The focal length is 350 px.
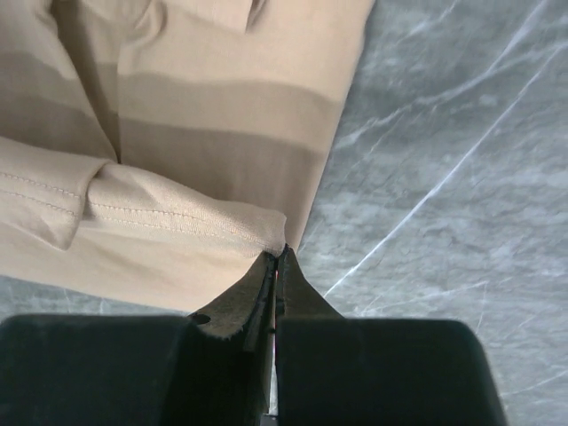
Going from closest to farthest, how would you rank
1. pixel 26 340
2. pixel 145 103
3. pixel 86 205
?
pixel 26 340 → pixel 86 205 → pixel 145 103

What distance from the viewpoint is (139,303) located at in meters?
0.28

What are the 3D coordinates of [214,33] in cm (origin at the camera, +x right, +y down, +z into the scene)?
(-3.4, -7.9, 15.3)

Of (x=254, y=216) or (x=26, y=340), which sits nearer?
(x=26, y=340)

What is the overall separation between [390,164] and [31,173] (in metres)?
0.17

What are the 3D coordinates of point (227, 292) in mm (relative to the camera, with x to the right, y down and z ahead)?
(-17, 22, 94)

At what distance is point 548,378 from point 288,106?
340 millimetres

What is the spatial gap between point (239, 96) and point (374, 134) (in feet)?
0.24

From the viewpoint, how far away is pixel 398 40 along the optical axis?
0.507ft

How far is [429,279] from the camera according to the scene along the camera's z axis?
24.5cm

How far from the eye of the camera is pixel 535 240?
0.22 m

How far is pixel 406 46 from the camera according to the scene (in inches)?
6.13

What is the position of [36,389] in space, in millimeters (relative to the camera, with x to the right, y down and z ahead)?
(-22, 15, 30)

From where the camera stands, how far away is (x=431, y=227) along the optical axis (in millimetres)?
217

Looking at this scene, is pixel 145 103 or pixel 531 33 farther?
pixel 145 103

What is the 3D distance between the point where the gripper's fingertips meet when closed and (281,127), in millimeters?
68

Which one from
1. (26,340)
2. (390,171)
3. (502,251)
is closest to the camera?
(26,340)

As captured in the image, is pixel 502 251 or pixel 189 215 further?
pixel 502 251

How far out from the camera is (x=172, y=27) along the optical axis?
0.15 meters

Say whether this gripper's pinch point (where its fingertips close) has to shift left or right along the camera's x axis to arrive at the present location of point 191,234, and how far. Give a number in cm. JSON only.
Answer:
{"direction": "left", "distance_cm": 3.6}

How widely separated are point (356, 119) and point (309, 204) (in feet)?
0.19

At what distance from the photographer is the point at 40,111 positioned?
0.18m

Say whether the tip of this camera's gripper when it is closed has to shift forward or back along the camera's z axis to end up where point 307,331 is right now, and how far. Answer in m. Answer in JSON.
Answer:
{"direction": "back", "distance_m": 0.117}

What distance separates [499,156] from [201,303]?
0.22 meters

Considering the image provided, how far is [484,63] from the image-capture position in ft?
0.52

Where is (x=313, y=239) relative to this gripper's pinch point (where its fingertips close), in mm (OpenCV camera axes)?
(20, 0, 82)

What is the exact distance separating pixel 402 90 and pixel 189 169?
0.12m
